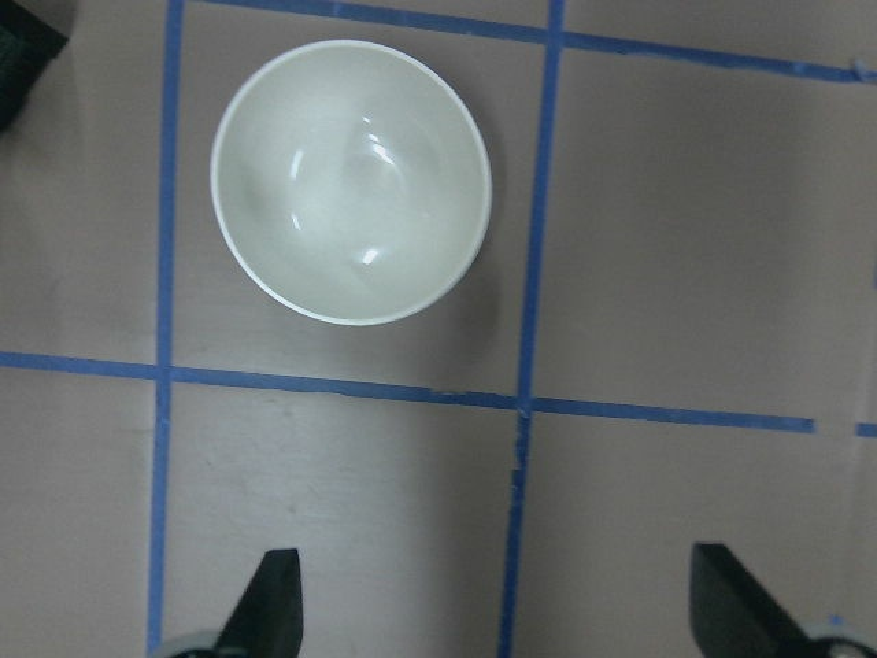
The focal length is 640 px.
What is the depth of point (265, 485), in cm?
43.0
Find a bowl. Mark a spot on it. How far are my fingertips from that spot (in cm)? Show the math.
Where the fingertips would meet: pixel (491, 559), depth ~ 16.0 cm
Bowl: pixel (351, 167), depth ~ 40.6 cm
Ahead = object depth - fingertip depth = 40.6 - 16.0 = 24.6 cm
Right of the fingertips ~ -7.0 cm
Down from the fingertips ~ -16.2 cm
Straight-line distance = sqrt(ahead**2 + right**2 + down**2) = sqrt(24.6**2 + (-7.0)**2 + (-16.2)**2) = 30.3 cm
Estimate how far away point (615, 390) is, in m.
0.437
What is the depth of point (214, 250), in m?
0.415
